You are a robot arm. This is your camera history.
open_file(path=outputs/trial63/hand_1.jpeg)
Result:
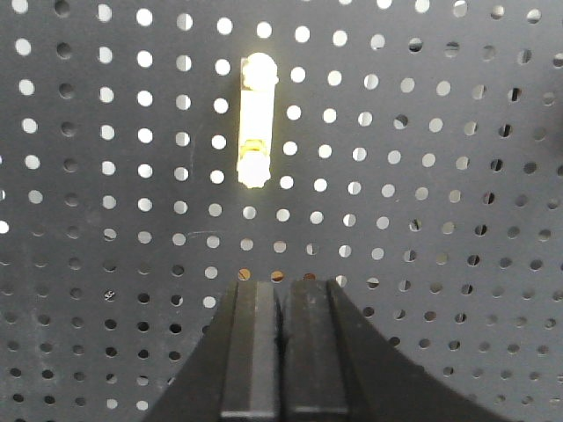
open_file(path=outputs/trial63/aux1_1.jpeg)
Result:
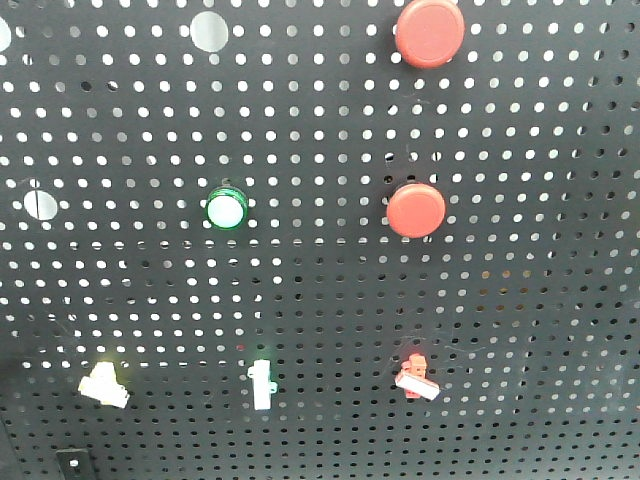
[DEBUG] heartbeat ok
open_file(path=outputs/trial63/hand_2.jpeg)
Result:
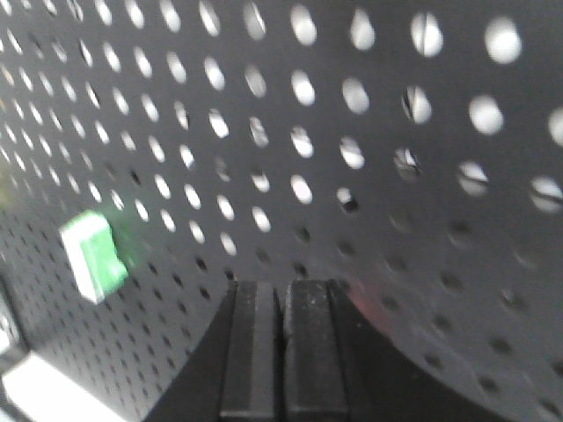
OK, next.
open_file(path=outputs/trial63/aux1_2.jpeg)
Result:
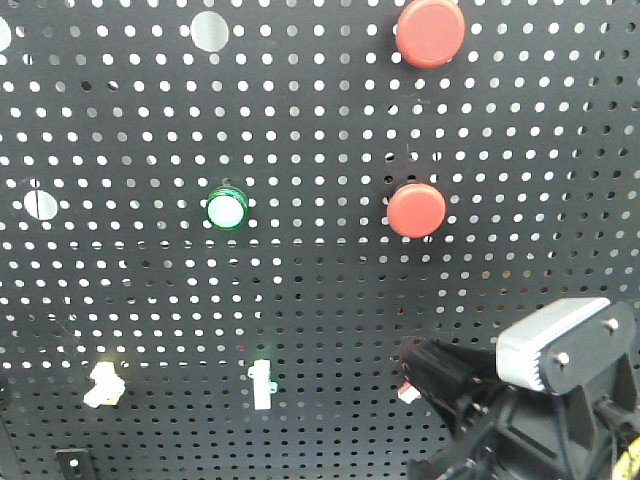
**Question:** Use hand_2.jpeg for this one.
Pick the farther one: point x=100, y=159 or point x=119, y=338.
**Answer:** point x=119, y=338

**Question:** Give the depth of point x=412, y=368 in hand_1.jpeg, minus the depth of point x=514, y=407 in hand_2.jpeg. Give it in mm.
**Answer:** -66 millimetres

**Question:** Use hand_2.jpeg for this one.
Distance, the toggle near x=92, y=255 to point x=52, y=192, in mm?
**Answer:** 60 millimetres

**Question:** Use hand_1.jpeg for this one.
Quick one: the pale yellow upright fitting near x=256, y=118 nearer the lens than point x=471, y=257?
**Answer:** yep

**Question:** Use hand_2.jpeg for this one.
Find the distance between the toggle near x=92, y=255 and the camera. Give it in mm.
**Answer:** 202 millimetres

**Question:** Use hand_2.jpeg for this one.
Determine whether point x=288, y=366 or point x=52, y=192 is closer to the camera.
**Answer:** point x=288, y=366

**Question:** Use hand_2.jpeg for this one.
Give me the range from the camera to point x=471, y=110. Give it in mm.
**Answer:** 111 millimetres

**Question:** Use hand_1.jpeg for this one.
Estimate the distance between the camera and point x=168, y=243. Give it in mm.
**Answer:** 208 millimetres

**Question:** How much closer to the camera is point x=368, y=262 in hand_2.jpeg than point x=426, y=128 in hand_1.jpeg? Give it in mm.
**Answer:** 52 millimetres

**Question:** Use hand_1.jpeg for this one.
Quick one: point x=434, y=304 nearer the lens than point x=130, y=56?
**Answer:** nope

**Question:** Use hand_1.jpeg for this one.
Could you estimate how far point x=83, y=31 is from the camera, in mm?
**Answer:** 180 millimetres

